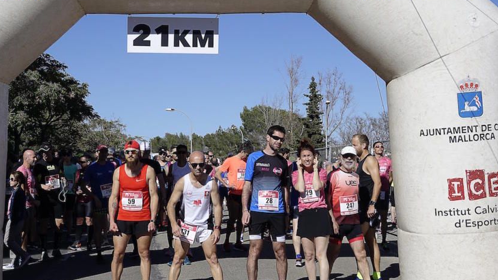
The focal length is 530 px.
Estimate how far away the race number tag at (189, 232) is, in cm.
617.2
